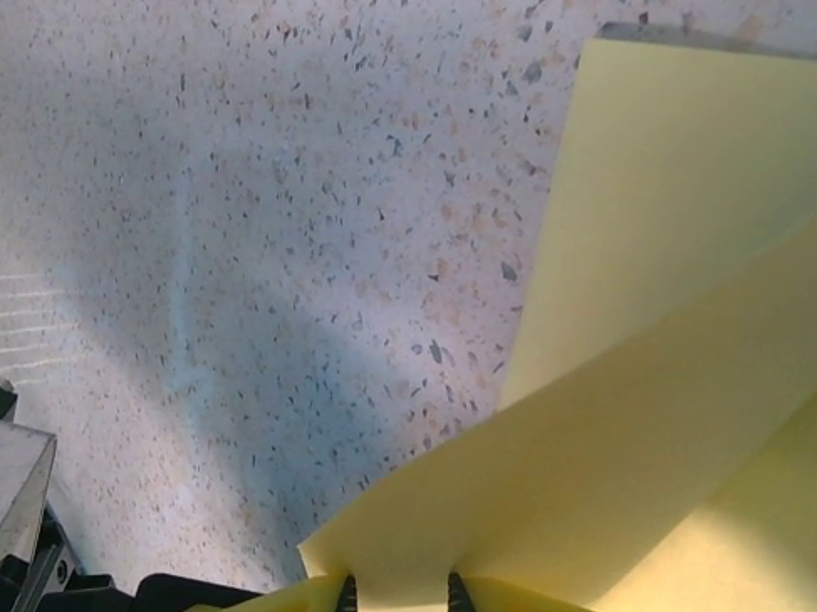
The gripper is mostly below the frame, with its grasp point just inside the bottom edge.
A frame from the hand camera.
1. Where do I need to move, side to side and up and down, to be pointing at the paper near (754, 180)? Measure in cm. Round it. Answer in JSON. Use signs: + is left and up.
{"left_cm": -5, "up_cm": 6}
